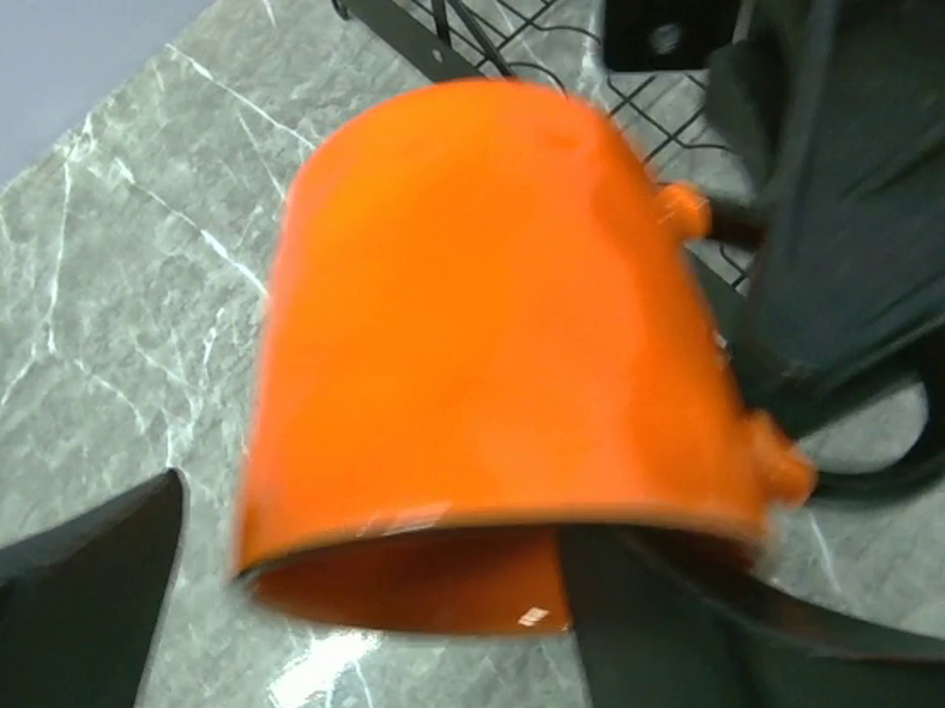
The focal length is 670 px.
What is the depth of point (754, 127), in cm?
16.3
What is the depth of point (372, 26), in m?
0.456
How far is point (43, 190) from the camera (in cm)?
53.1
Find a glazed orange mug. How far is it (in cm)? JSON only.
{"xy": [493, 368], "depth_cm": 8.8}
